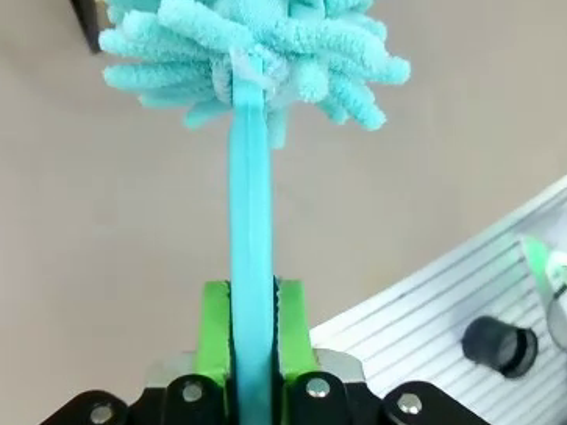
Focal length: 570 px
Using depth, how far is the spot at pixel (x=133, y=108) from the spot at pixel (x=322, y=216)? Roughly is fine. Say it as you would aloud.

Twenty-four centimetres

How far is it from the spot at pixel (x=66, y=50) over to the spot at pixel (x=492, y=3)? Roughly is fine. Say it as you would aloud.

Fifty-five centimetres

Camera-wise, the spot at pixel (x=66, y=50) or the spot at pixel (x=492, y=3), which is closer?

The spot at pixel (x=66, y=50)

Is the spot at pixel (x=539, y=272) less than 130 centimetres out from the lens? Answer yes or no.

Yes

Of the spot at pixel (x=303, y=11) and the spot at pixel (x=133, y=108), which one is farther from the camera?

The spot at pixel (x=133, y=108)

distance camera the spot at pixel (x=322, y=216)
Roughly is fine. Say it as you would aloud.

Sixty-five centimetres

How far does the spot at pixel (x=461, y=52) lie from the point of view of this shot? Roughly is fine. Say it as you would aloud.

Sixty-nine centimetres

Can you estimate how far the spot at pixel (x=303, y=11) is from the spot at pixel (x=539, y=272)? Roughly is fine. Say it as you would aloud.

Ninety-one centimetres

